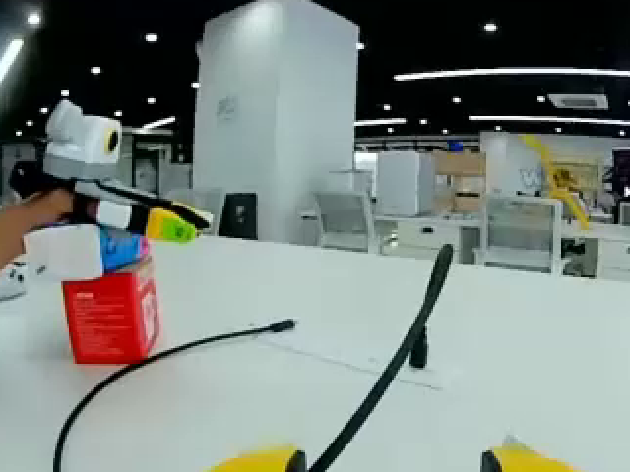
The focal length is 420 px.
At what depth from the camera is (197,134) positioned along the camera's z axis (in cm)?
355.2

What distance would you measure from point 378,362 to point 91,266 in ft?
0.99

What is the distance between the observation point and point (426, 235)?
7.795ft

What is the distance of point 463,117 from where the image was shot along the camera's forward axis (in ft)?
16.93

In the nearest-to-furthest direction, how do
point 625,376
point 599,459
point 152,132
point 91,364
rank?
point 599,459
point 625,376
point 91,364
point 152,132

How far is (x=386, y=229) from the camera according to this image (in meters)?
2.65

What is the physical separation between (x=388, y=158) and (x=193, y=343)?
7.261ft

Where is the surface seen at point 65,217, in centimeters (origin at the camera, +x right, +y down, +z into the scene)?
(-24.7, -2.0, 35.6)

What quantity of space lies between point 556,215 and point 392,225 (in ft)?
3.45

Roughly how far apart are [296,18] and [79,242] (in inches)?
124.60

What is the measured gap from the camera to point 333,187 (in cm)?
284.4

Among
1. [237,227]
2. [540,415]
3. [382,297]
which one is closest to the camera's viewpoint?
[540,415]

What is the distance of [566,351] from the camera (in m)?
0.41

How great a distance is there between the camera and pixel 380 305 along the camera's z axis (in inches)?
24.75

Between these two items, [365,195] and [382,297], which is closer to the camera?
[382,297]

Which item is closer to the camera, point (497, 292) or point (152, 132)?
point (497, 292)

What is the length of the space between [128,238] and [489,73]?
5.27 metres

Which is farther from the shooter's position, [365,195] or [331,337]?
[365,195]

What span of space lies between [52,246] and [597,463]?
1.600 feet

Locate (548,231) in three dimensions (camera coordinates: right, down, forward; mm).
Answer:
(1204, -32, 1918)

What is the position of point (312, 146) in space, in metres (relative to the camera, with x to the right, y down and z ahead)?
(-0.035, -0.713, 3.275)

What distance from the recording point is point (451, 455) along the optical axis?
9.61 inches

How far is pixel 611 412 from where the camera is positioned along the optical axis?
10.32 inches
